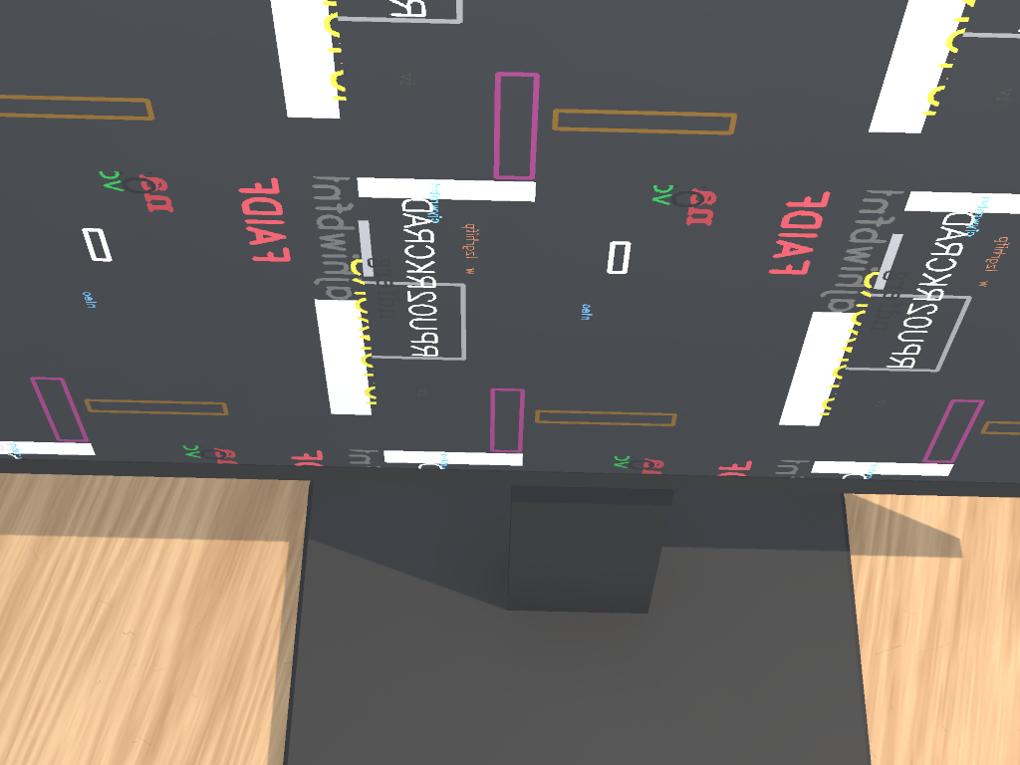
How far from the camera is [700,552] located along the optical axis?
664 mm

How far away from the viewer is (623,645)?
0.642 metres

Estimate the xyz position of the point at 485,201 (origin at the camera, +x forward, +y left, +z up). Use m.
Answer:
(0.413, 0.006, 0.045)

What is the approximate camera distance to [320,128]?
0.391 meters

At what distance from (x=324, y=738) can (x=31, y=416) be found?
0.183 metres

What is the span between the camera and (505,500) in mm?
675

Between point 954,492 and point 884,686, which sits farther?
point 884,686

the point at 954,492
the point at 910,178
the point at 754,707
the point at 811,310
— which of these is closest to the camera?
the point at 910,178

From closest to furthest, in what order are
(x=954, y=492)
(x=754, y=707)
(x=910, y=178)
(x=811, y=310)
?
(x=910, y=178) → (x=811, y=310) → (x=954, y=492) → (x=754, y=707)

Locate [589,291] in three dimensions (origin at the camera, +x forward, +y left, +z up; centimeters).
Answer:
(44.6, -2.1, 2.5)

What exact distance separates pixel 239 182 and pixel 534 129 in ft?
0.248

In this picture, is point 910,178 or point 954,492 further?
point 954,492

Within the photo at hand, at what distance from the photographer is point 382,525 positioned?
0.668 metres

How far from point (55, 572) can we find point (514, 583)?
7.41 inches

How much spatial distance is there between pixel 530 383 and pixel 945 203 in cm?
13.5

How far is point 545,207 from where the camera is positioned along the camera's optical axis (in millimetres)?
415

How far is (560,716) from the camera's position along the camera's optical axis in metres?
0.626

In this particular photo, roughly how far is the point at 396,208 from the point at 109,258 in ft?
0.265

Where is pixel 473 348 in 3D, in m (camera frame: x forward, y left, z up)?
(0.471, 0.010, 0.010)

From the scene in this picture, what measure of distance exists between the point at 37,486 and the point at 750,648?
298 millimetres

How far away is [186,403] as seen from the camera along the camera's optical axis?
0.500m

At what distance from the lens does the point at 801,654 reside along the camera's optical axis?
641 millimetres
